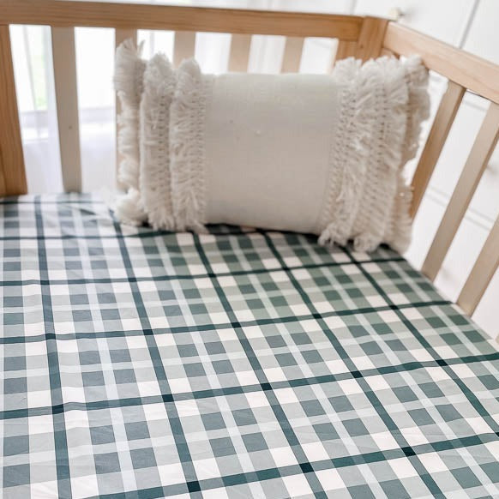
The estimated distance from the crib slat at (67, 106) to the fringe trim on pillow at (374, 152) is 1.8 ft.
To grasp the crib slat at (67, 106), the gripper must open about 0.1 ft.
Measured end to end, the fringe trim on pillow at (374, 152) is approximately 1.1 ft.
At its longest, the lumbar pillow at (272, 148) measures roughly 1.6 ft.
